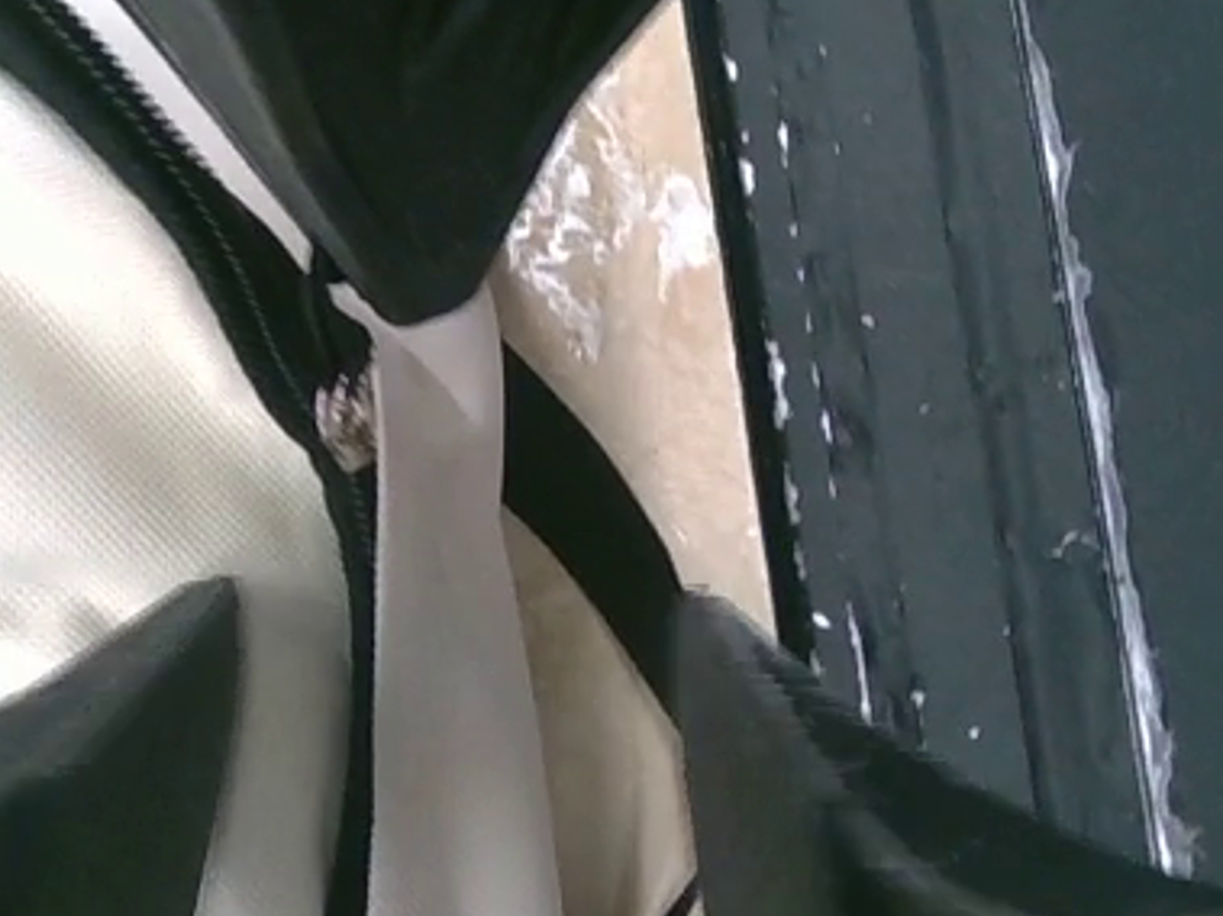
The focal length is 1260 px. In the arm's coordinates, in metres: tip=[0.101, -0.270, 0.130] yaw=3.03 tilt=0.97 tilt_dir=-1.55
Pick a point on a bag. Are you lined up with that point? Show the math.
Bag: at (437, 601)
Spot straight below the gripper: (580, 592)
Gap right in the picture ≈ -0.006 m
Gap up in the picture ≈ 0.002 m
Picture right, in the arm's axes = (cos(yaw), sin(yaw)) = (cos(3.03), sin(3.03)) = (-0.994, 0.111)
Picture up, in the arm's axes = (-sin(yaw), cos(yaw)) = (-0.111, -0.994)
Move = gap right × picture right + gap up × picture up = -0.006 × (-0.994, 0.111) + 0.002 × (-0.111, -0.994) = (0.006, -0.003) m
Target = tip + move = (0.101, -0.270) + (0.006, -0.003) = (0.107, -0.273) m
Length of the move = √(0.006² + (-0.003)²) = 0.007 m
Lined up (within 0.02 m)? 0.007 < 0.02, so yes
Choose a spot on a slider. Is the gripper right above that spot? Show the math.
Slider: at (337, 411)
Spot straight below the gripper: (580, 592)
Gap right in the picture ≈ -0.013 m
Gap up in the picture ≈ 0.025 m
Picture right, in the arm's axes = (cos(yaw), sin(yaw)) = (cos(3.03), sin(3.03)) = (-0.994, 0.111)
Picture up, in the arm's axes = (-sin(yaw), cos(yaw)) = (-0.111, -0.994)
Move = gap right × picture right + gap up × picture up = -0.013 × (-0.994, 0.111) + 0.025 × (-0.111, -0.994) = (0.010, -0.026) m
Target = tip + move = (0.101, -0.270) + (0.010, -0.026) = (0.111, -0.296) m
Length of the move = √(0.010² + (-0.026)²) = 0.028 m
Lined up (within 0.02 m)? 0.028 ≥ 0.02, so no
